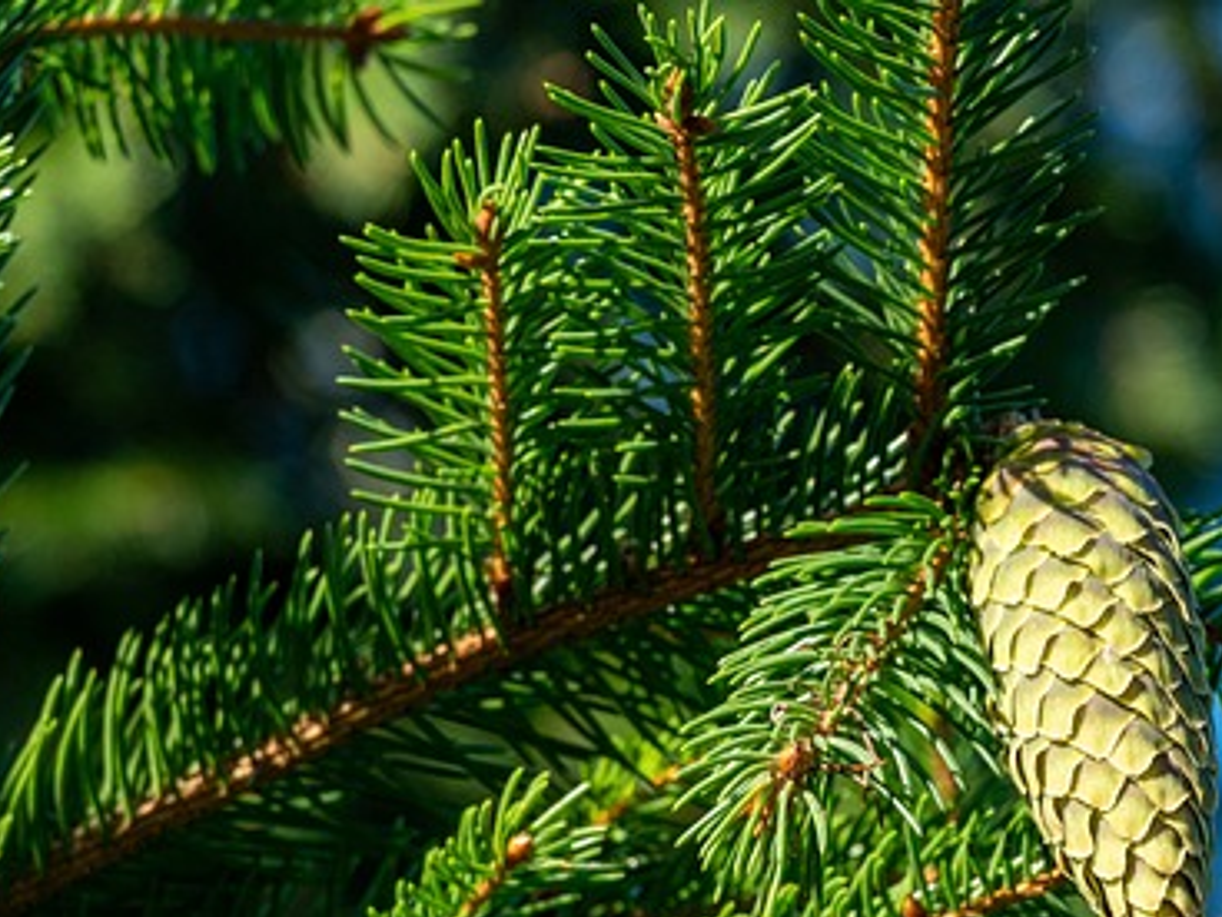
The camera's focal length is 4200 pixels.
The length of the tree branch @ [698, 297] is about 0.07 metres.
